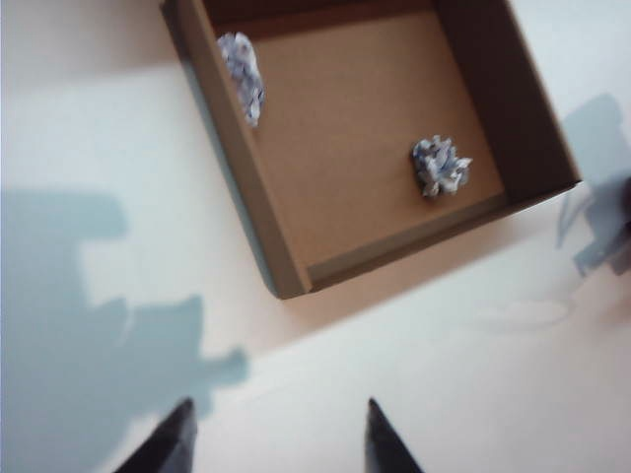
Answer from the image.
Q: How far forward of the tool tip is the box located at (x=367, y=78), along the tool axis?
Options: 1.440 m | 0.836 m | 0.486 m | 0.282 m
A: 0.282 m
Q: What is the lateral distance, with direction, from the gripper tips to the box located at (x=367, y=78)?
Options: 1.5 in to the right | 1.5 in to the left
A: 1.5 in to the right
